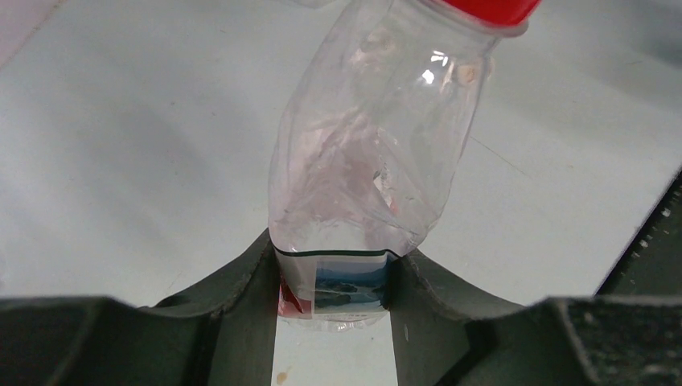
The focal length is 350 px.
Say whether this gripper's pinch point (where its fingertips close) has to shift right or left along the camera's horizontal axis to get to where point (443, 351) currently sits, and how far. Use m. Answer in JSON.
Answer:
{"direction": "right", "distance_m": 0.021}

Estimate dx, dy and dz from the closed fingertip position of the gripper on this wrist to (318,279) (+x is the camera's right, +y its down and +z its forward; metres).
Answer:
(-0.005, 0.010, -0.039)

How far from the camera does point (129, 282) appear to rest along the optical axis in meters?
0.355

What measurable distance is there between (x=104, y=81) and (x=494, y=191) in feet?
1.520

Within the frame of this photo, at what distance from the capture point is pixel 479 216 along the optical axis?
0.314m

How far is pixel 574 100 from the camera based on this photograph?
0.322 meters

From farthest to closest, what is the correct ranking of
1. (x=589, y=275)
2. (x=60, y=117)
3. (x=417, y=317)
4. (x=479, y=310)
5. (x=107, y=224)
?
(x=60, y=117), (x=107, y=224), (x=589, y=275), (x=417, y=317), (x=479, y=310)

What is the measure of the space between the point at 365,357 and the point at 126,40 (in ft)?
1.516

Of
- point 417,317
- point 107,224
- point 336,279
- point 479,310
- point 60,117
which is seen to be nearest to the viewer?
point 479,310

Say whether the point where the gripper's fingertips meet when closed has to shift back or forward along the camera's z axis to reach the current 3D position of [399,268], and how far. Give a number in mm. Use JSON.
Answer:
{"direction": "back", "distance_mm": 39}

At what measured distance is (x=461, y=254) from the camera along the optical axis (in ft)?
1.015

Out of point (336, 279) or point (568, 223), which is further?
point (568, 223)

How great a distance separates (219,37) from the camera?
0.406 metres

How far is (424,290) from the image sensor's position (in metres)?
0.082

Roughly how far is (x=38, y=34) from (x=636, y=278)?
727mm

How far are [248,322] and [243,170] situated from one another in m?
0.294

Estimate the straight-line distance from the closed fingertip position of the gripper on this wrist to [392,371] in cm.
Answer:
20.6

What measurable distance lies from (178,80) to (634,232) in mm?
483

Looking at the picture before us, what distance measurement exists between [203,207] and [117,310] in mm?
340

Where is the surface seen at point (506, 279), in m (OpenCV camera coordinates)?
(0.141, 0.074, 0.299)

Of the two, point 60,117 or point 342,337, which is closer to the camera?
point 342,337

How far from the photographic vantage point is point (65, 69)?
1.428 ft

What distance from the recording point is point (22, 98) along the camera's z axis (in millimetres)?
436

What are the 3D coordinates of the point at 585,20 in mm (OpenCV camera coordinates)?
(239, -171, 338)

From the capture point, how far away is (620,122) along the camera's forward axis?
12.27 inches

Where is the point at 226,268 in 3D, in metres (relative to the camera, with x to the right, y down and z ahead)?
(-0.033, 0.021, 0.097)
